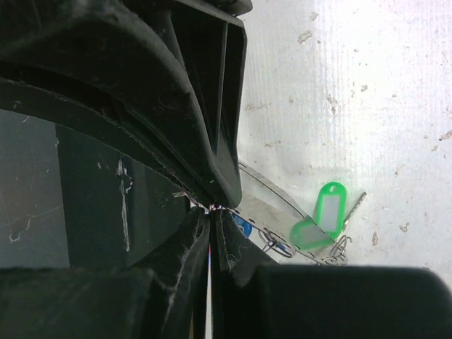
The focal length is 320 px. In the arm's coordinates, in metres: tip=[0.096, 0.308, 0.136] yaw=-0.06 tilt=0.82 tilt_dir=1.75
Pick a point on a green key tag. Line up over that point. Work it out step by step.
Green key tag: at (309, 238)
Going straight down, the gripper lands at: (209, 212)
Error right in the picture: about 0.052 m
Error up in the picture: about -0.046 m
Picture right, in the arm's axes = (cos(yaw), sin(yaw)) = (cos(-0.06), sin(-0.06)) = (0.998, -0.060)
Picture up, in the arm's axes = (-sin(yaw), cos(yaw)) = (0.060, 0.998)
Move = error right * picture right + error up * picture up = 0.052 * (0.998, -0.060) + (-0.046) * (0.060, 0.998) = (0.049, -0.049) m
New position = tip + move = (0.096, 0.308) + (0.049, -0.049) = (0.145, 0.259) m
Length of the move = sqrt(0.049^2 + (-0.049)^2) = 0.069 m
Lined up to begin with (within 0.02 m)? 0.069 >= 0.02, so no
